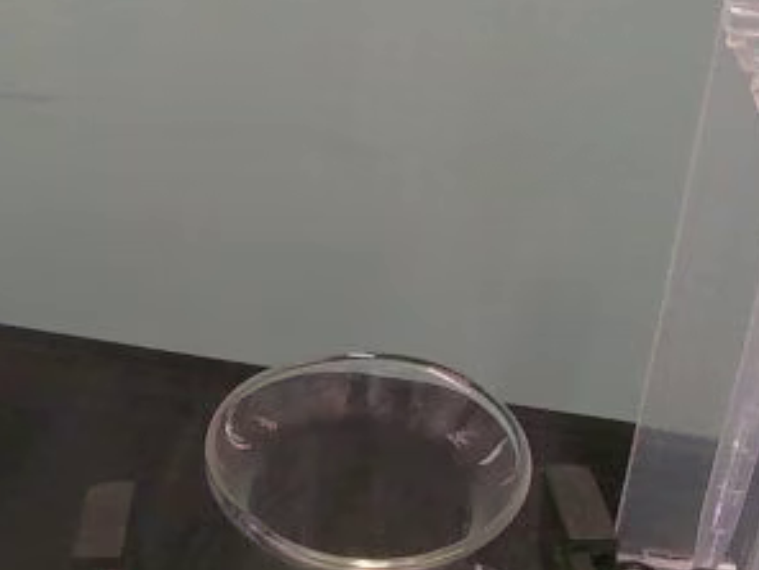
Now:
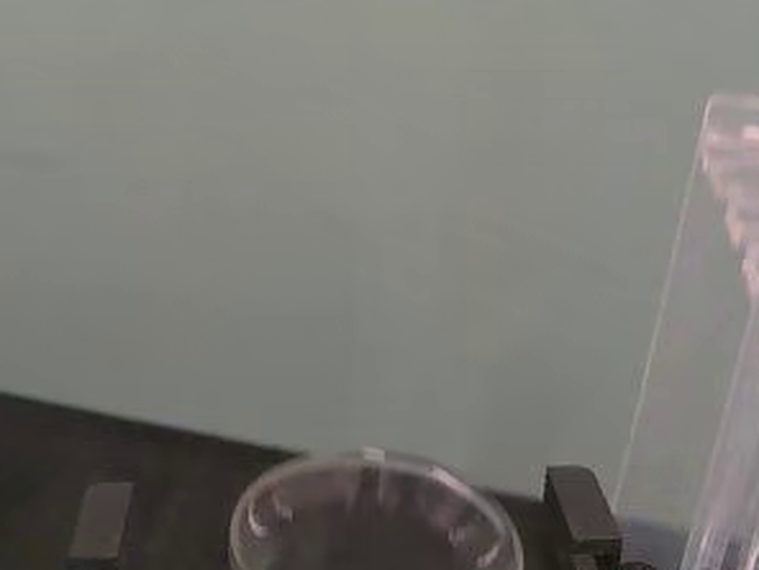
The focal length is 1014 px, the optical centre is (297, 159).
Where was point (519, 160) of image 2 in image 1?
[534, 76]
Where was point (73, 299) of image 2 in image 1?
[86, 237]
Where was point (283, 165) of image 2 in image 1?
[292, 92]
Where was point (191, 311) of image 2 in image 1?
[205, 245]
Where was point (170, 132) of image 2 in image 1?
[175, 62]
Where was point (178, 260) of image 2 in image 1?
[190, 194]
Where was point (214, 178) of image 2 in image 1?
[222, 108]
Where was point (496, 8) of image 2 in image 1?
out of view
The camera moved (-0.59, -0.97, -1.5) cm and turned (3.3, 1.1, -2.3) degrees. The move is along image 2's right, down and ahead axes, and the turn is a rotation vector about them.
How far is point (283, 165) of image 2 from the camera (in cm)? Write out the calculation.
Same point in image 1: (292, 92)
Lens distortion: small
Without the rotation = (292, 92) rotated by (-3.3, -1.1, 2.3) degrees = (274, 150)
Disparity in y = 150 - 165 = -15 px
Pixels from centre = 150 - 159 = -9 px
Depth = (focal length × move down - pixels from centre × move ahead) / disparity = (1014 × (-0.97) - (-9) × (-1.5)) / (-15) = (-983.58 - 13.5) / (-15) = -997.08 / (-15) = 66.5 cm
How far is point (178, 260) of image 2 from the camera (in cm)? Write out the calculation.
Same point in image 1: (190, 194)
Lens distortion: small
Without the rotation = (190, 194) rotated by (-3.3, -1.1, 2.3) degrees = (167, 248)
Disparity in y = 248 - 260 = -12 px
Pixels from centre = 248 - 159 = 89 px
Depth = (focal length × move down - pixels from centre × move ahead) / disparity = (1014 × (-0.97) - 89 × (-1.5)) / (-12) = (-983.58 - (-133.5)) / (-12) = -850.08 / (-12) = 70.8 cm
